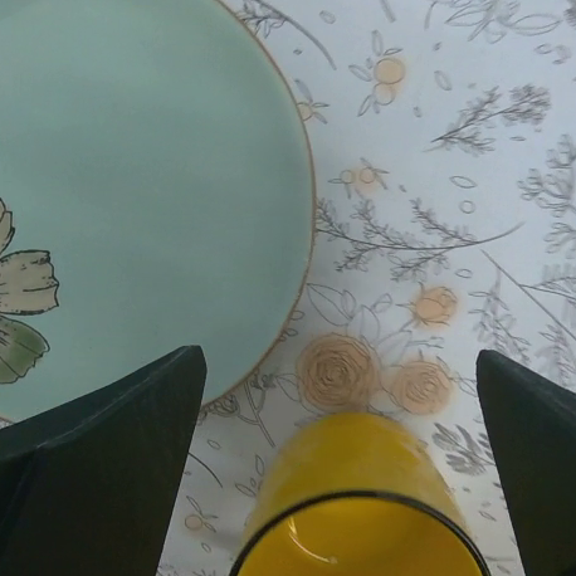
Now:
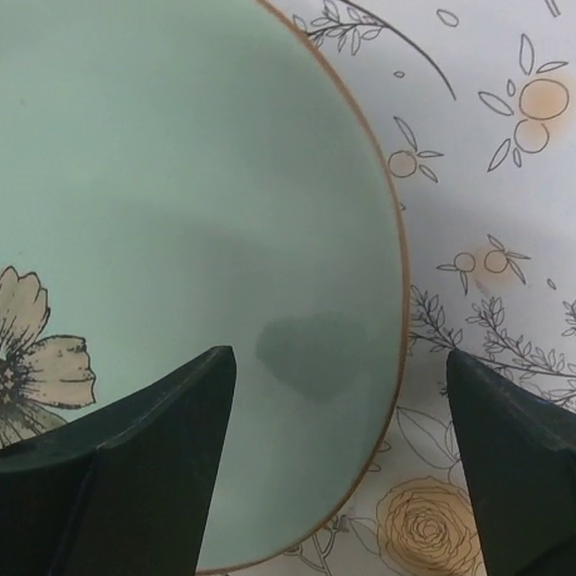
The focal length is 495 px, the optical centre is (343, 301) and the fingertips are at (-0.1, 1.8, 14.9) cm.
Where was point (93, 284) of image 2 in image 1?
[58, 205]
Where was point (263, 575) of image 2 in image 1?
[208, 438]
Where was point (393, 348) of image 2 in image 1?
[302, 239]
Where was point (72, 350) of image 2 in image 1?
[36, 262]
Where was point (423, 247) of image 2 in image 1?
[320, 168]
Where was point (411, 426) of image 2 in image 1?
[318, 297]
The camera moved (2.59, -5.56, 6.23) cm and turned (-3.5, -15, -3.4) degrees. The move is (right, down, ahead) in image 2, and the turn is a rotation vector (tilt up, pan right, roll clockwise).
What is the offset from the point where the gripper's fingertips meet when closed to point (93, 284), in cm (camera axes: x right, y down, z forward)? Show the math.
In image 1: (58, 205)
Lens distortion: small
Without the rotation = (58, 205) rotated by (3.5, 15, 3.4) degrees = (215, 173)
Disparity in x = 215 - 93 = 122 px
Pixels from centre = 215 - 343 = -128 px
Depth = (focal length * move right - pixels from centre * move ahead) / disparity = (495 * 2.59 - (-128) * 6.23) / 122 = (1282.05 - (-797.44)) / 122 = 2079.49 / 122 = 17.0 cm
Right of the camera = (x - centre x) * depth / focal length = (93 - 343) * 17.0 / 495 = -8.6 cm
Down from the camera = (y - centre y) * depth / focal length = (284 - 301) * 17.0 / 495 = -0.6 cm
From the fingertips = (right, down, depth) - fingertips = (-8.6, -0.6, 17.0) - (-0.1, 1.8, 14.9) = (-8.5, -2.4, 2.1) cm
Is that point where the fingertips would close? no
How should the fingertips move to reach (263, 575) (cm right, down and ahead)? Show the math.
In image 1: (208, 438)
Lens distortion: small
Without the rotation = (208, 438) rotated by (3.5, 15, 3.4) degrees = (335, 397)
Disparity in y = 397 - 575 = -178 px
Pixels from centre = 397 - 301 = 96 px
Depth = (focal length * move down - pixels from centre * move ahead) / disparity = (495 * (-5.56) - 96 * 6.23) / (-178) = (-2752.2 - 598.08) / (-178) = -3350.28 / (-178) = 18.8 cm
Right of the camera = (x - centre x) * depth / focal length = (263 - 343) * 18.8 / 495 = -3.0 cm
Down from the camera = (y - centre y) * depth / focal length = (575 - 301) * 18.8 / 495 = 10.4 cm
From the fingertips = (right, down, depth) - fingertips = (-3.0, 10.4, 18.8) - (-0.1, 1.8, 14.9) = (-2.9, 8.6, 3.9) cm
Is that point where the fingertips would close? no
